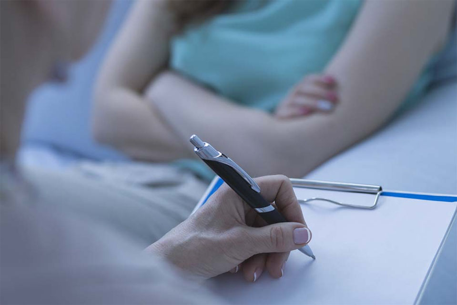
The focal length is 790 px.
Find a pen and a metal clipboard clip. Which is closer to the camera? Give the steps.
Pen: at (239, 184), depth ≈ 62.7 cm
Metal clipboard clip: at (339, 188), depth ≈ 72.0 cm
Compare the depths: 62.7 < 72.0
Closer: pen
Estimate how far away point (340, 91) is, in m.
0.88
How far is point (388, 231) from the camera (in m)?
0.65
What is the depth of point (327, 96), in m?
0.89
